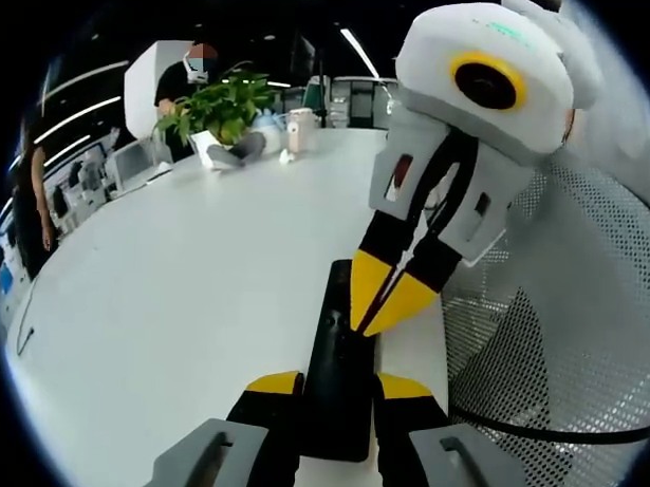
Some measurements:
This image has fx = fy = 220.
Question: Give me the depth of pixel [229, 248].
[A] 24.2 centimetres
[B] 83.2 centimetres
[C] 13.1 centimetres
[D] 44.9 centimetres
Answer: A

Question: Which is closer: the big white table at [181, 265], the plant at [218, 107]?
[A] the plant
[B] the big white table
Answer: B

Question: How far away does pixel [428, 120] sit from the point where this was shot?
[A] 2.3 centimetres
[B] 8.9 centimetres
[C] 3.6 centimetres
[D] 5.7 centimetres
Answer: B

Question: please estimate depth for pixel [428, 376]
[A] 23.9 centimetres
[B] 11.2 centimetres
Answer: B

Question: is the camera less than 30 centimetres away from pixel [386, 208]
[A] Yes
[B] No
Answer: A

